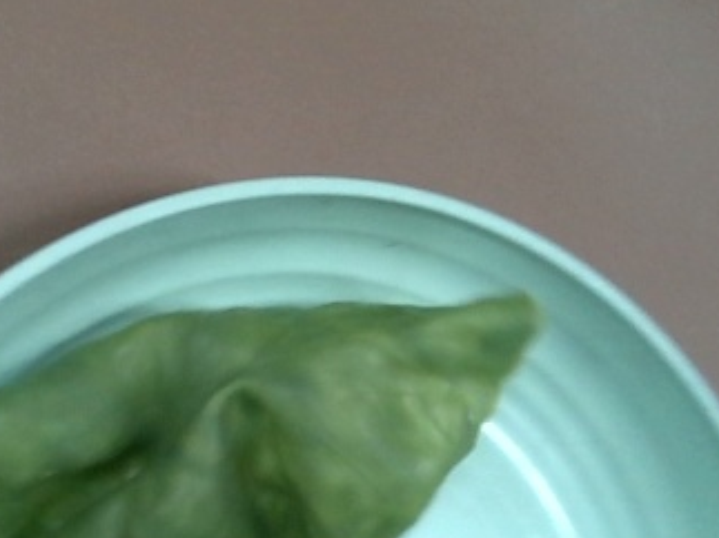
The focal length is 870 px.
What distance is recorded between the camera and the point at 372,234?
17.0 cm

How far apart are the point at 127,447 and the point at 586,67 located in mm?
172

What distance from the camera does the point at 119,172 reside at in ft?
0.553

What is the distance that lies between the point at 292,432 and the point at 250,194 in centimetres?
4.1

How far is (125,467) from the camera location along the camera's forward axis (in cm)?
13.4

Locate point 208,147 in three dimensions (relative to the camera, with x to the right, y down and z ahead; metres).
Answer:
(-0.032, -0.026, 0.180)

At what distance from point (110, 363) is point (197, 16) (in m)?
0.085

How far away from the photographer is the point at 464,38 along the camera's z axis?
225mm

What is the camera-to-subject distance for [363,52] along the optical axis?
0.207 metres

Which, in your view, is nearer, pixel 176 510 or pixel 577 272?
pixel 176 510

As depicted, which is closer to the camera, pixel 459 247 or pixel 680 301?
pixel 459 247

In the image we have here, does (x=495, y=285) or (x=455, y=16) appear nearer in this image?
(x=495, y=285)

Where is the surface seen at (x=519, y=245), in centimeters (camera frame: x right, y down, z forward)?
(3.2, -0.5, 18.4)

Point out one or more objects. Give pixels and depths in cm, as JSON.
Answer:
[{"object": "plate", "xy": [642, 481], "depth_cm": 20.1}, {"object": "bunched leaf", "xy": [219, 481], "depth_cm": 13.3}]

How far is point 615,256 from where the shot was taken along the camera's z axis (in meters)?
0.242

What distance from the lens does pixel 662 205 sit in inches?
10.05

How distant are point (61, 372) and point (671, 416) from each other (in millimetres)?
137

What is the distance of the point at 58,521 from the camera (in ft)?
0.424
